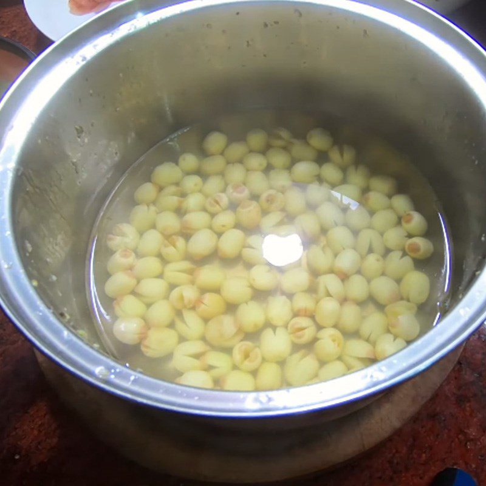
**Could you tell me how far apart the pile of lotus seeds at column 253, row 298 and the pale yellow lotus seed at column 223, row 331 really are? A rough figure will do.**
1 inch

**How far from the camera would you say the pale yellow lotus seed at column 223, row 331 is? A rough figure will do.**
15 inches

**Can you measure the spot at pixel column 386, row 27 to the spot at pixel column 409, row 113? A rough figure will do.**
2 inches

**I'd like the distance from the camera to the pile of lotus seeds at column 253, row 298. A rough figure will do.**
15 inches

**Looking at this photo, what's the depth of the spot at pixel column 45, row 119? A rough figure will do.**
15 inches

**distance camera the spot at pixel column 386, row 27
A rough figure will do.**
15 inches

**Estimate depth: the spot at pixel column 405, row 111. A rough figure will do.**
16 inches

**For the log: distance between the spot at pixel column 45, row 119 and the spot at pixel column 405, row 111? A rough figure will do.**
7 inches

